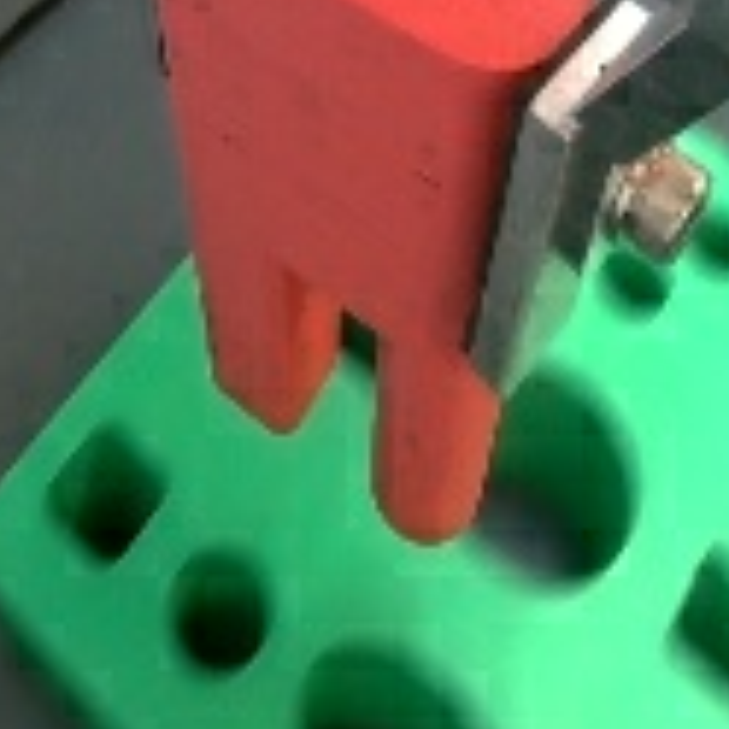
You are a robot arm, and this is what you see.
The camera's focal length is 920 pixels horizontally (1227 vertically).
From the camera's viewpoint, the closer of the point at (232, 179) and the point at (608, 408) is the point at (232, 179).
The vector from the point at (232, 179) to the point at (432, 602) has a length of 0.120 metres.
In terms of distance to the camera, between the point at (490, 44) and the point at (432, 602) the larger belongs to the point at (432, 602).
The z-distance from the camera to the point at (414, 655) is 0.233 metres.
